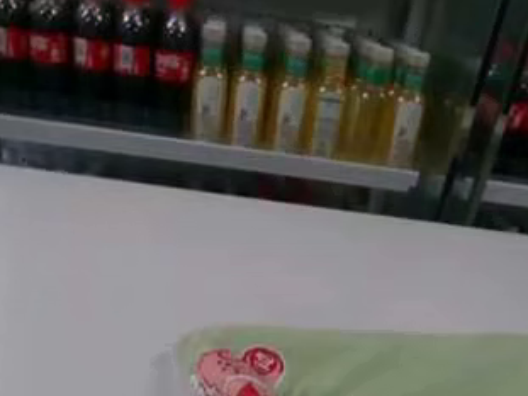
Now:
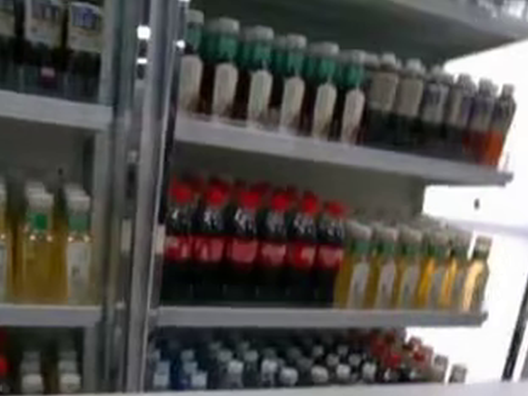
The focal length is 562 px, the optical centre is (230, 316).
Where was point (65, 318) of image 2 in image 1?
[380, 179]
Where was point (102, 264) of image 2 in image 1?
[426, 127]
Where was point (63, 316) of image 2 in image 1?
[379, 177]
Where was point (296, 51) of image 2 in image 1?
out of view
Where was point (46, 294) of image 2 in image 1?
[370, 154]
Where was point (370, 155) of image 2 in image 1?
out of view
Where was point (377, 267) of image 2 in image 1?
out of view
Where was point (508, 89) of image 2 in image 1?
out of view
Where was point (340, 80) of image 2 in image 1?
out of view
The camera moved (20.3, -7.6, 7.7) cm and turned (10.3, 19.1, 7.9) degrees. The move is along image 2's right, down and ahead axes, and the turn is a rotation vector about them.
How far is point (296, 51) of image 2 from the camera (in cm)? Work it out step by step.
In image 1: out of view, so can't triangulate
Estimated depth ≈ 110.7 cm
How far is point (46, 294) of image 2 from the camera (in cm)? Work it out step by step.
In image 1: (370, 154)
Lens distortion: small
Without the rotation = (370, 154) rotated by (-10.3, -19.1, -7.9) degrees = (163, 258)
Shift in x = 163 - 46 = 117 px
Pixels from centre = 163 - 230 = -67 px
Depth = (focal length · move right - pixels from centre · move ahead) / shift = (562 · 20.3 - (-67) · 7.7) / 117 = (11408.6 - (-515.9)) / 117 = 11924.5 / 117 = 101.9 cm
